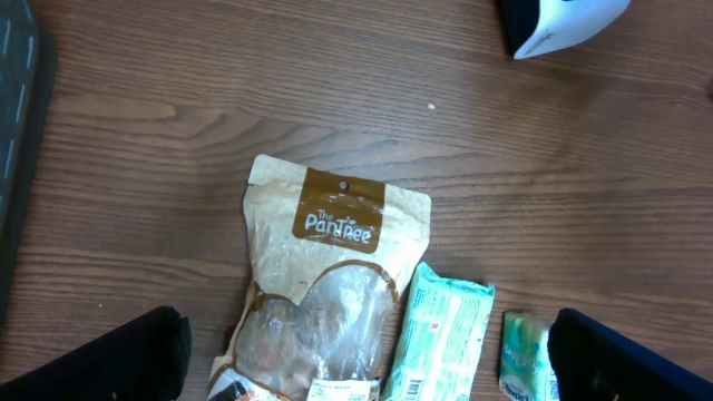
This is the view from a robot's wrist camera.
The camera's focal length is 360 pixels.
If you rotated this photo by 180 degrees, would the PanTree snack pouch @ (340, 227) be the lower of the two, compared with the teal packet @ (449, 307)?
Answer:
Yes.
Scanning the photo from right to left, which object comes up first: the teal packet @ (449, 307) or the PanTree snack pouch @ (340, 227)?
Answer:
The teal packet.
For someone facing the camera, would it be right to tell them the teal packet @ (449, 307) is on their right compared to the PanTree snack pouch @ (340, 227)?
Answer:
No.
